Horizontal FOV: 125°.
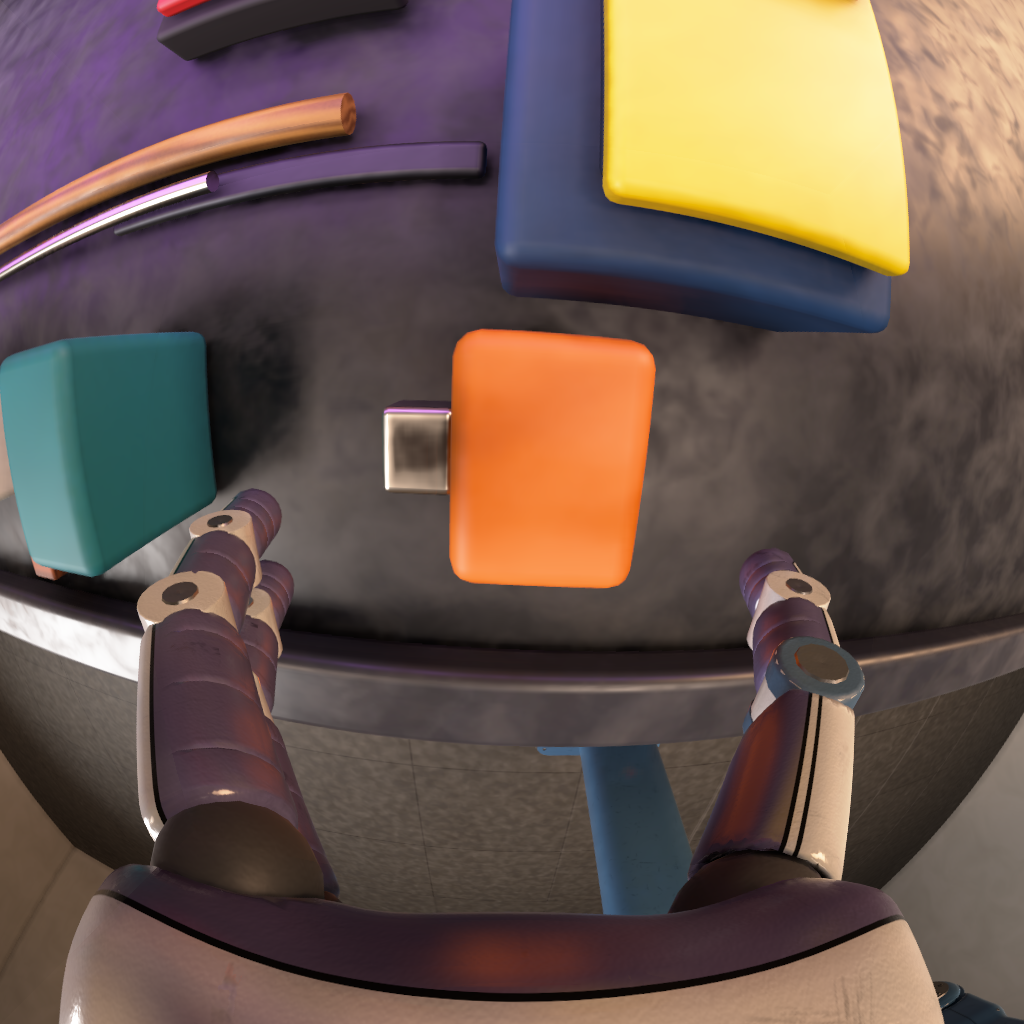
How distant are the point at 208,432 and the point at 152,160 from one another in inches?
6.61

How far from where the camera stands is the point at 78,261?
0.610ft

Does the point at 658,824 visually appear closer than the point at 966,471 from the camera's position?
No

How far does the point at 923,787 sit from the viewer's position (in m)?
1.76

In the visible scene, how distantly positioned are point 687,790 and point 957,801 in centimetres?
301.5

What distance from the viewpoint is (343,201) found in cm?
19.0

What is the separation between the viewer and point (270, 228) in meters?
0.19

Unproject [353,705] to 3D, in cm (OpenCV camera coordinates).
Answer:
(-9.2, 11.3, 24.7)

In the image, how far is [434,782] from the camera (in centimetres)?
150.6

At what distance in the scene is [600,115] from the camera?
0.345 feet

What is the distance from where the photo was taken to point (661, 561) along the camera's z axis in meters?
0.25

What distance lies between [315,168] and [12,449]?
0.19m

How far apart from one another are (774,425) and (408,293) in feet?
0.67

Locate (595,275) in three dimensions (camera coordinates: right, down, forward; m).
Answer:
(0.026, -0.073, 0.131)

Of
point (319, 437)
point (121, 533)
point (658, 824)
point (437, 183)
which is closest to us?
point (121, 533)

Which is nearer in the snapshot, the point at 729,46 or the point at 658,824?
the point at 729,46

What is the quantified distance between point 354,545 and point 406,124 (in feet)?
0.75

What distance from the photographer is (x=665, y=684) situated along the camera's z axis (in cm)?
24.3

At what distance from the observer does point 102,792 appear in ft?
5.90

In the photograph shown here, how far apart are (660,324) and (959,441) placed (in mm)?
252

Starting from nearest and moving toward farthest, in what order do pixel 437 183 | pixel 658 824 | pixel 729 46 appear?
pixel 729 46, pixel 437 183, pixel 658 824

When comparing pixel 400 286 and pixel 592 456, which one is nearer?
pixel 592 456

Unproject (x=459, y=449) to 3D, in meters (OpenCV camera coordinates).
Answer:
(-0.015, -0.018, 0.134)
